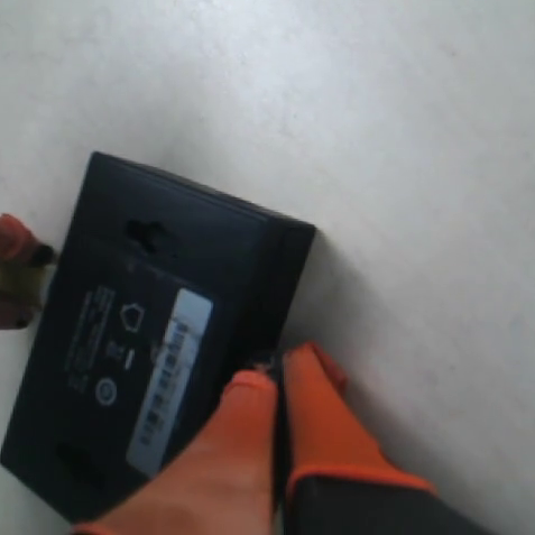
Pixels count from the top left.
1. I'm curious how long the pale barcode label is. In centimetres, please.
Around 3.8 centimeters
